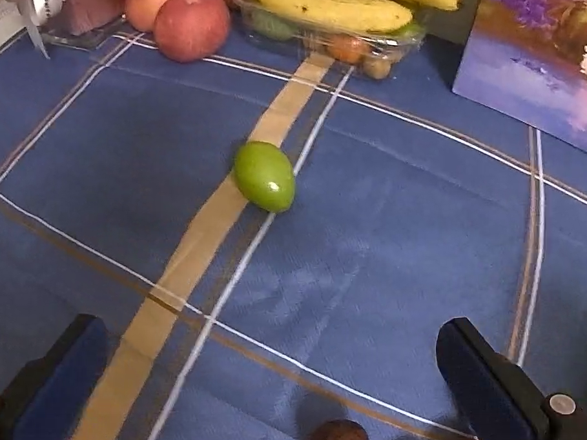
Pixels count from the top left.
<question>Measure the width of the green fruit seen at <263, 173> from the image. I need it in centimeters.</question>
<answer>Around 4.2 cm across.</answer>
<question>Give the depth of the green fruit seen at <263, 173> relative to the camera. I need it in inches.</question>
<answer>Approximately 10.3 in.</answer>
